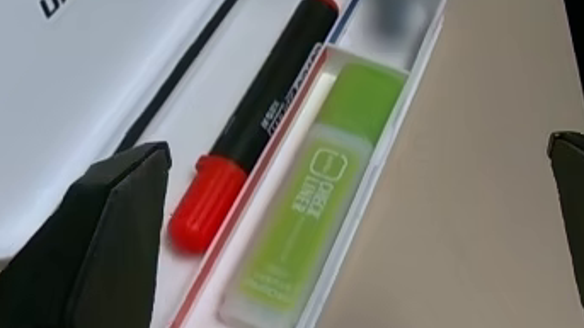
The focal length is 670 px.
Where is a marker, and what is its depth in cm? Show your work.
Position in the image: (223, 169)
Opposite edges: (233, 110), (273, 133)
Span in pixels = sqrt((273 - 233)^2 + (133 - 110)^2) = 46 px
Physical span: about 1.7 cm
Distance = focal length * physical span / span in pixels = 670 * 1.7 / 46 = 24.8 cm
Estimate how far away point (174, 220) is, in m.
0.224
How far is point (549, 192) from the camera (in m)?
0.259
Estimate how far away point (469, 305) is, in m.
0.227
